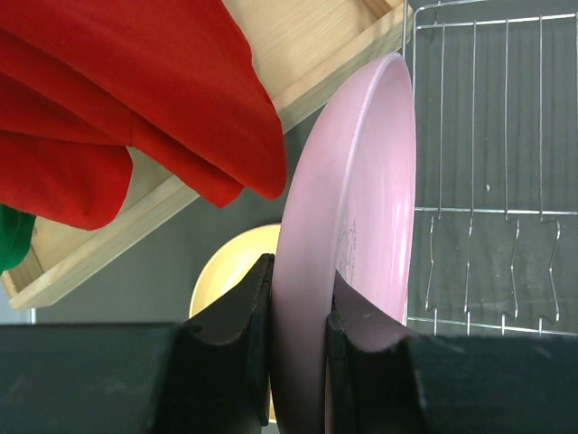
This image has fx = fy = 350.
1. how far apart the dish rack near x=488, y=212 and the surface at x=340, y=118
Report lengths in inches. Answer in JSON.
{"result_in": 12.4}
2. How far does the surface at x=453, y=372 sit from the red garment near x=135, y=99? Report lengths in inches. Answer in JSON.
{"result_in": 6.5}
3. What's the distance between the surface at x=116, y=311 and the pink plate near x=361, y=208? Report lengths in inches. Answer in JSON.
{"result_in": 15.2}
